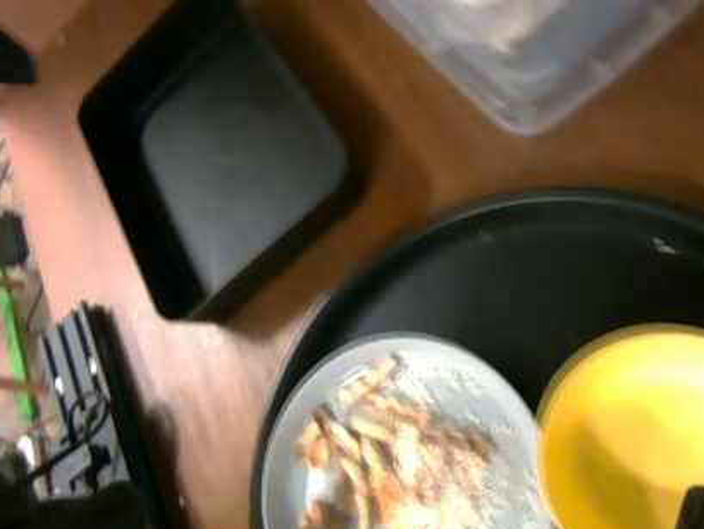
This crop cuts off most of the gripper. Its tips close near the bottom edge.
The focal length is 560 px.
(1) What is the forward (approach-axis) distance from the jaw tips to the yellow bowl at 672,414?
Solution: About 15.6 centimetres
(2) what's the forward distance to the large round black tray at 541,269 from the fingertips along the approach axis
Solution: About 24.2 centimetres
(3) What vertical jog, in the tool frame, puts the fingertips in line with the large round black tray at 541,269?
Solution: 4.7 centimetres down
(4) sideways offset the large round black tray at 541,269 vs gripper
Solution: 7.8 centimetres to the right
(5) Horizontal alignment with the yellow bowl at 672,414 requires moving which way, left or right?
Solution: Right
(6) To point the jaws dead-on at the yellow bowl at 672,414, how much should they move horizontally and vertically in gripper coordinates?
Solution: 12.9 centimetres to the right, then 9.0 centimetres down
